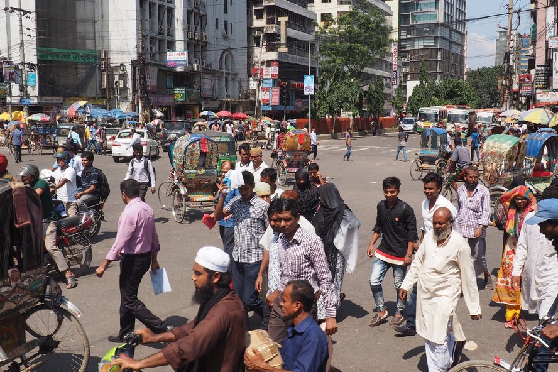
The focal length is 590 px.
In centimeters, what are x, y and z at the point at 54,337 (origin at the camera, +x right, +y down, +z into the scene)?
(-192, 129, 507)

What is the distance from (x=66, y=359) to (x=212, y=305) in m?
2.70

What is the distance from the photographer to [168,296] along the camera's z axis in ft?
24.7

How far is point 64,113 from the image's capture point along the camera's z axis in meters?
39.9

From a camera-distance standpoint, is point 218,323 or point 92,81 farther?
point 92,81

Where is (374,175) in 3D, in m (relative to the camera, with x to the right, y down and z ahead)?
(3.54, -0.41, 22.18)

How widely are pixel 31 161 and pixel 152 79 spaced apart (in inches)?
950

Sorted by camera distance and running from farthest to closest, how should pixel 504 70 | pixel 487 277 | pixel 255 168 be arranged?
pixel 504 70 > pixel 255 168 > pixel 487 277

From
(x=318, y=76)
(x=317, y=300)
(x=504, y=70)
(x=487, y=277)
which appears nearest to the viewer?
(x=317, y=300)

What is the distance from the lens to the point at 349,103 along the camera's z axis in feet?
166

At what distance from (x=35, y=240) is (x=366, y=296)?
4332mm

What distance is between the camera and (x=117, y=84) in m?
47.1

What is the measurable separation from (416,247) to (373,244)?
0.48 meters

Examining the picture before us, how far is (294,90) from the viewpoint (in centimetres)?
6904

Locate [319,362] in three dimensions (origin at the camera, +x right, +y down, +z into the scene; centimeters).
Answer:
(22, 96, 322)

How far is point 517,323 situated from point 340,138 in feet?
152

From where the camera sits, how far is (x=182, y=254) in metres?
9.81

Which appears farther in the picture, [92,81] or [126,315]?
[92,81]

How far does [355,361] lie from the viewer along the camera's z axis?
5639 mm

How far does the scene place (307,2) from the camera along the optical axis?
72937 millimetres

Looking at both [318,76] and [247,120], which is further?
[318,76]

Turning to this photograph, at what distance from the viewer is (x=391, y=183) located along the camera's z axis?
20.9ft

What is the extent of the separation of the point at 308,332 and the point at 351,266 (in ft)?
9.97
